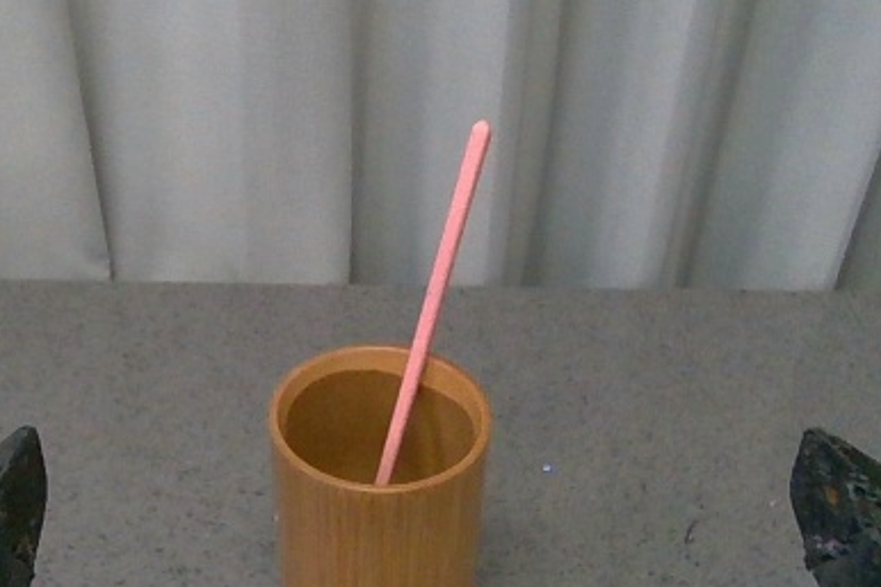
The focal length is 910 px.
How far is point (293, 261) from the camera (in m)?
0.642
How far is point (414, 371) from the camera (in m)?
0.358
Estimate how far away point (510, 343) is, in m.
0.589
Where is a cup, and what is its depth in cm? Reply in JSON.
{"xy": [380, 558], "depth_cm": 32.3}
